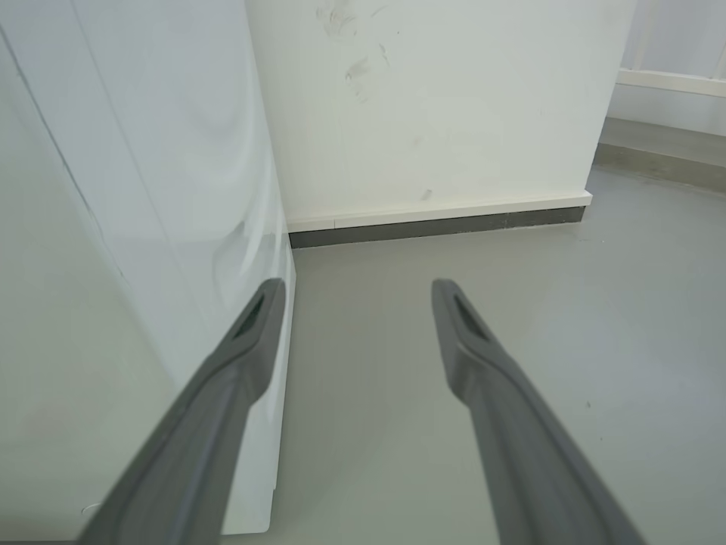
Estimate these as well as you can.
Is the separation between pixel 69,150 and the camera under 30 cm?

Yes.

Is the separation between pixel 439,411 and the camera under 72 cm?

Yes.

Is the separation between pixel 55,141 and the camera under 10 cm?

No.

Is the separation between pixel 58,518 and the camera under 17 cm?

No.

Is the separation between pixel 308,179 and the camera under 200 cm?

Yes.

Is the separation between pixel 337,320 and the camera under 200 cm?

Yes.

